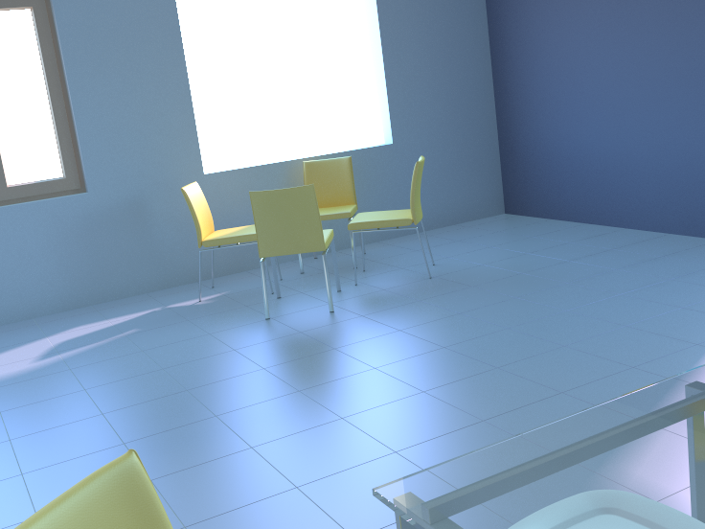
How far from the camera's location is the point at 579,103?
19.4ft

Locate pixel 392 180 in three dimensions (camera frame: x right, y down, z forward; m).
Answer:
(0.30, -0.63, 6.41)

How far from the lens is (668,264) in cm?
465

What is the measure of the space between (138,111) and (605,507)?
16.0ft

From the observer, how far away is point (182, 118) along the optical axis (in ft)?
18.5

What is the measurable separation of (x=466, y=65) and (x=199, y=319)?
122 inches

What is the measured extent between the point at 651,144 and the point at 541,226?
42.7 inches

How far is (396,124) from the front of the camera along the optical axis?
6362 mm

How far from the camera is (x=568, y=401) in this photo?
9.79ft

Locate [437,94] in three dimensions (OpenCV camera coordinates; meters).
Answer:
(0.65, -1.31, 6.49)

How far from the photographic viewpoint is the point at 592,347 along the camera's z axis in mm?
3495

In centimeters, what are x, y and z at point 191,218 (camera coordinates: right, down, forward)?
(-108, -31, 574)

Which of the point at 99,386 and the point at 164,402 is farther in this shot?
the point at 99,386

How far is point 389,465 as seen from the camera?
8.78 ft

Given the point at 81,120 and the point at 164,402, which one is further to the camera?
the point at 81,120

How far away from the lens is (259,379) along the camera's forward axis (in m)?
3.66

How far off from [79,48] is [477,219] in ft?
10.6

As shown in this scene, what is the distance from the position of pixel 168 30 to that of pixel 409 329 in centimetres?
273

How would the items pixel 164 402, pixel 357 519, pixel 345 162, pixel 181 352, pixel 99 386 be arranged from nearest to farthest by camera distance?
pixel 357 519, pixel 164 402, pixel 99 386, pixel 181 352, pixel 345 162

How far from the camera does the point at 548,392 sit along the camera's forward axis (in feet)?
10.1

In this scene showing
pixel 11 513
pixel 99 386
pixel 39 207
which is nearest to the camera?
pixel 11 513

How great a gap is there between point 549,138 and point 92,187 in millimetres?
3245

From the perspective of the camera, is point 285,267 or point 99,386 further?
point 285,267
